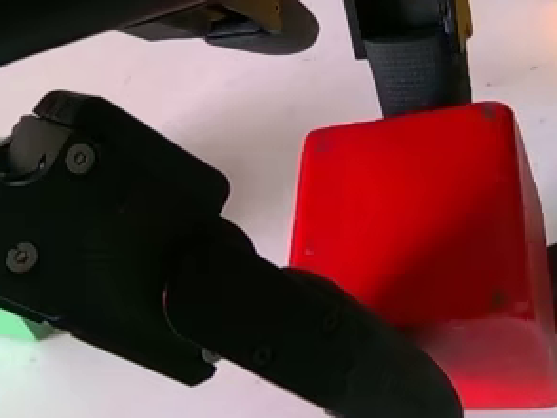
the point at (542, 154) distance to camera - 24.2 centimetres.
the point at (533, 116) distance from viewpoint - 25.2 centimetres.
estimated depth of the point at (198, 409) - 20.6 centimetres.
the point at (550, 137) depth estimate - 24.6 centimetres.
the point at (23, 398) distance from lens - 21.9 centimetres.
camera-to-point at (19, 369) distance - 22.6 centimetres.
